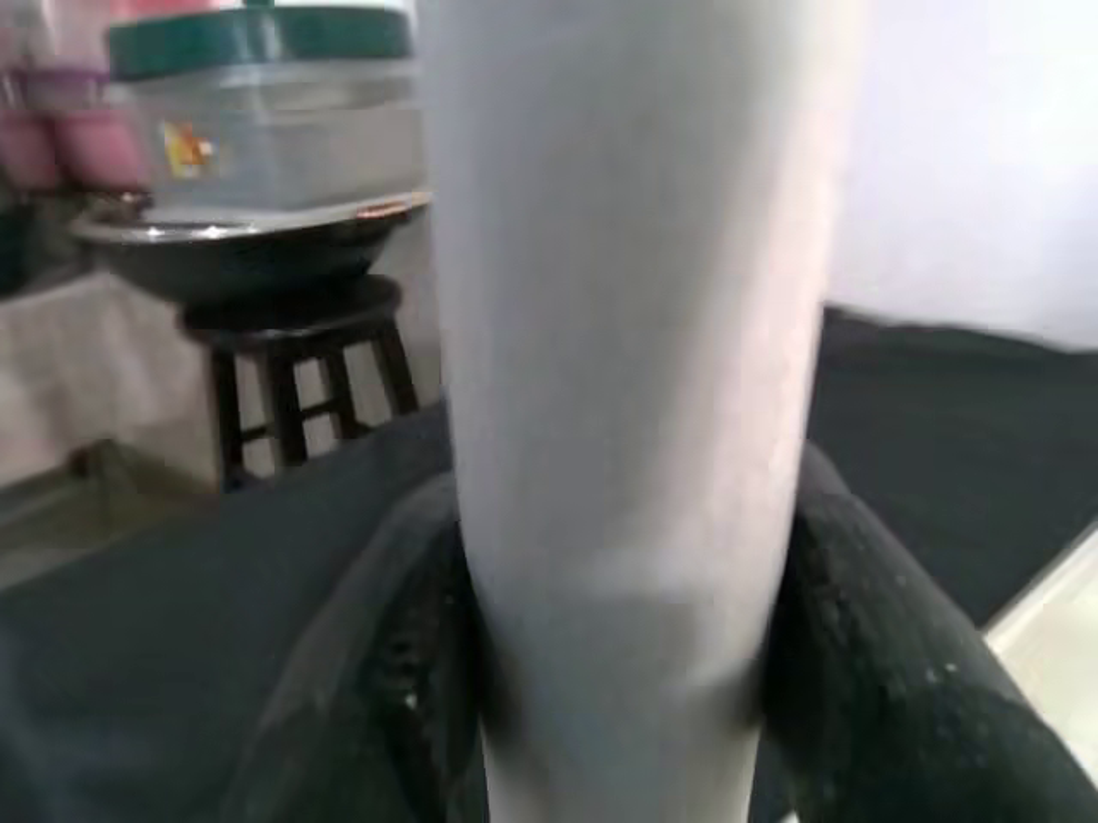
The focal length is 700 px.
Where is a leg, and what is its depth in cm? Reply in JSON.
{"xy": [627, 343], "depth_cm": 5.3}
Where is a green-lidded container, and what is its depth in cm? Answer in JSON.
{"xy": [259, 88], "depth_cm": 51.8}
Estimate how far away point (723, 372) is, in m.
0.053
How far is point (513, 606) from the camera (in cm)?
6.4
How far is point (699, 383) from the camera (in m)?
0.053
